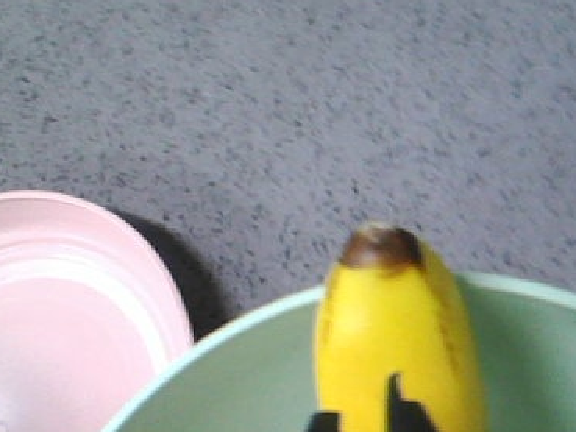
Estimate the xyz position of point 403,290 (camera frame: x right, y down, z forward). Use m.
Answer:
(0.023, 0.015, 0.152)

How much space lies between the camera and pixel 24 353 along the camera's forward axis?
33.1 centimetres

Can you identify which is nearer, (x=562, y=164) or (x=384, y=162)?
(x=562, y=164)

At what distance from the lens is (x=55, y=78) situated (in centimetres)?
39.5

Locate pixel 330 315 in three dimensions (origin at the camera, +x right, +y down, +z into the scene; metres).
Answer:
(0.009, 0.021, 0.161)

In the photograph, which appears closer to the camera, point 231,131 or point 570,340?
point 570,340

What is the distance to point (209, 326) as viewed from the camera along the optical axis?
1.010 feet

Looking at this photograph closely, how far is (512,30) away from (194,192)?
0.493 feet

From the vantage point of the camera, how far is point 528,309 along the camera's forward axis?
7.04 inches

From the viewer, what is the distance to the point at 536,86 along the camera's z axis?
0.302 m

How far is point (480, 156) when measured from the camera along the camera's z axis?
298 millimetres

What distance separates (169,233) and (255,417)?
5.16 inches

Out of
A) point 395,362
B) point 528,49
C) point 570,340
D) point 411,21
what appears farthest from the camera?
point 411,21

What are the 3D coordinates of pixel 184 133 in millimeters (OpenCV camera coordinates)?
(-46, -37, 353)

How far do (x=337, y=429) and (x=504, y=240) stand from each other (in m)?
0.194

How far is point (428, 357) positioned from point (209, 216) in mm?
187

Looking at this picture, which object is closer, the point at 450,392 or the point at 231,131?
the point at 450,392

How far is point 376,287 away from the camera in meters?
0.153

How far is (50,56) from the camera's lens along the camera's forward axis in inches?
15.86

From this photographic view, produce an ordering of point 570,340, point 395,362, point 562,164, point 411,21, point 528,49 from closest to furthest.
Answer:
point 395,362
point 570,340
point 562,164
point 528,49
point 411,21

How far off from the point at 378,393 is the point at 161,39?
0.266 metres

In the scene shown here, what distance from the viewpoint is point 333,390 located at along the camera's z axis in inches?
6.49

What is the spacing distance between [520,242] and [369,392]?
0.139 metres
